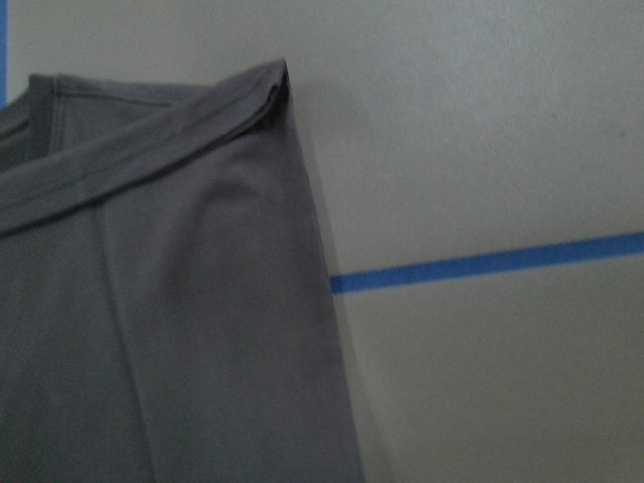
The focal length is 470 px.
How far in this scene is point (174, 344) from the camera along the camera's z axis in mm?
251

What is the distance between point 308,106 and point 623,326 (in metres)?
0.188

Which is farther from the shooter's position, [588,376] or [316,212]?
[316,212]

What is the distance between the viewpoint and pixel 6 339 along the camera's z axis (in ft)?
0.926

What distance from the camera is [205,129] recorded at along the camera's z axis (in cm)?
26.9

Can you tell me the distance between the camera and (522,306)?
21.6 centimetres

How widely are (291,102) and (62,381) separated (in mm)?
207

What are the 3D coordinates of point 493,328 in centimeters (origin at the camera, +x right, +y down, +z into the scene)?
(8.0, 4.1, 21.8)

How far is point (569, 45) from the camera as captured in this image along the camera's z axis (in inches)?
8.97

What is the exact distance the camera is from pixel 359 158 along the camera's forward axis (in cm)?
24.6

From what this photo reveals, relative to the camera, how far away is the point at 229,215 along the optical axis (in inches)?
10.10

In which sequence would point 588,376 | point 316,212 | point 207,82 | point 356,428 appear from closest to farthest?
1. point 588,376
2. point 356,428
3. point 316,212
4. point 207,82

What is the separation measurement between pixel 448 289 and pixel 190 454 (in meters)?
0.156

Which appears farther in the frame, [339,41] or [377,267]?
[339,41]

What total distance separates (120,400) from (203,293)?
7.6 cm

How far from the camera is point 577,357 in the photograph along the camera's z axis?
0.208m

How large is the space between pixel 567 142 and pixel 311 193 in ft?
0.419

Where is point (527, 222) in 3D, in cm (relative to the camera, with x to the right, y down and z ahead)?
(9.7, -0.8, 22.1)

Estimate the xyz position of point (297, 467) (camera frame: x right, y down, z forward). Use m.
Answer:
(-0.013, 0.112, 0.230)

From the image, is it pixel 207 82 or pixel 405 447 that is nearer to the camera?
pixel 405 447

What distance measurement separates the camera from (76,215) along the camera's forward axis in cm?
28.2

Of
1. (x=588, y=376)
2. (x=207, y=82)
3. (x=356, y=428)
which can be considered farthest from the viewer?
(x=207, y=82)

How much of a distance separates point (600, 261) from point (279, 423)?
17.1 cm
